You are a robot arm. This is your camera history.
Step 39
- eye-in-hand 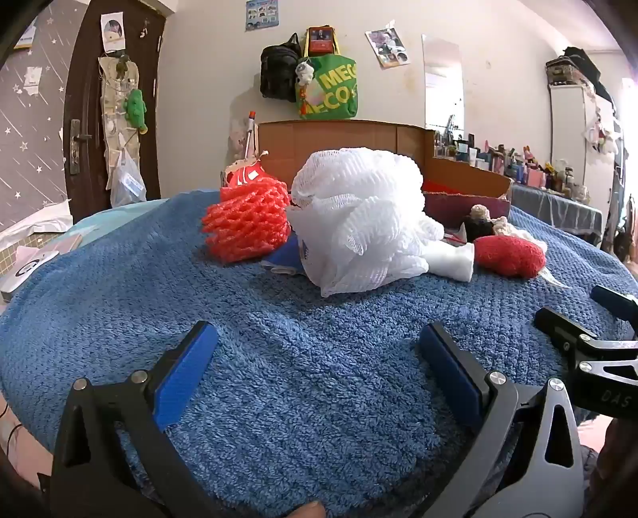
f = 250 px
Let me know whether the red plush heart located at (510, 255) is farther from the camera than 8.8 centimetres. Yep.
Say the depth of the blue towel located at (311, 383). 8.4 centimetres.
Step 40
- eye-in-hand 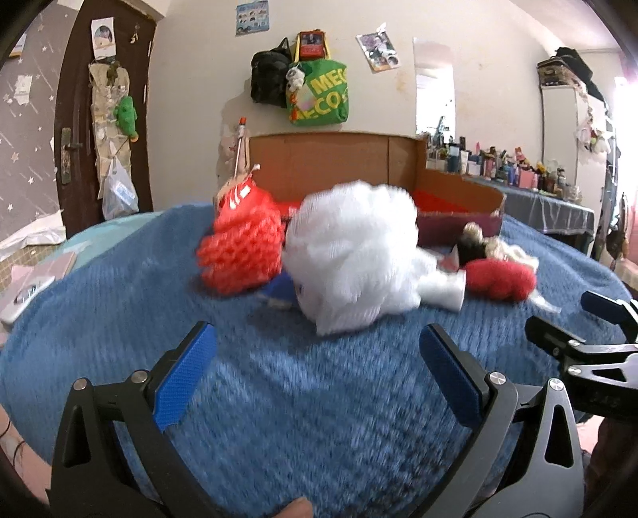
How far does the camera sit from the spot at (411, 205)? 14.8 centimetres.
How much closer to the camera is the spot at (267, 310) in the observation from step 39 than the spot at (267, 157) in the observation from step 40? 31.2 centimetres.
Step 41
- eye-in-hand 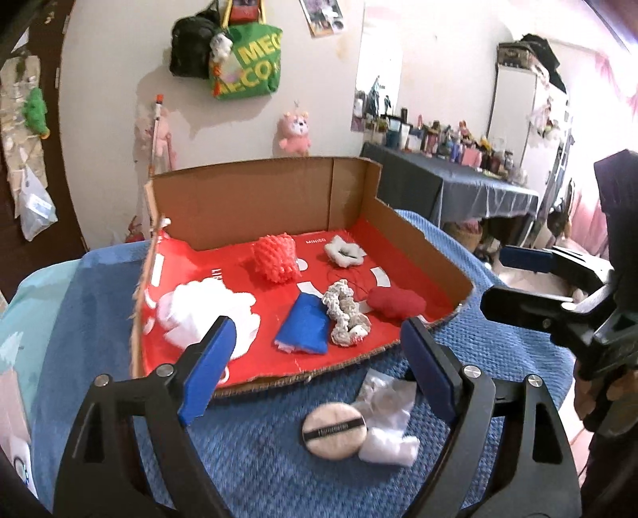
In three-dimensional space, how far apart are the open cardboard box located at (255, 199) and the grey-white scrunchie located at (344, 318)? 22.2 centimetres.
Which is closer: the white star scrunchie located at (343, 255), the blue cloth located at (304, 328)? The blue cloth.
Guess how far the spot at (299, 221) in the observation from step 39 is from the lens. 12.4 centimetres.
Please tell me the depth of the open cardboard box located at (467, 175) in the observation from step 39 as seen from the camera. 33.5 centimetres.
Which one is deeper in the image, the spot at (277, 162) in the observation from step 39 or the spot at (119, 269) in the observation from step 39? The spot at (277, 162) in the observation from step 39.
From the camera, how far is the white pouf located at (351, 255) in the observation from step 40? 11.8 centimetres.
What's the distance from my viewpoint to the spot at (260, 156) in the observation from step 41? 120.7 centimetres.
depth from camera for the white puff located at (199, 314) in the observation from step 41 18.3 centimetres.
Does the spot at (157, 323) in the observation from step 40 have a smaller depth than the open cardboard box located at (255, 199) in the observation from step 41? Yep.
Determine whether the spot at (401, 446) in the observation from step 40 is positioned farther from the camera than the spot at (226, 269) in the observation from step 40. Nope.
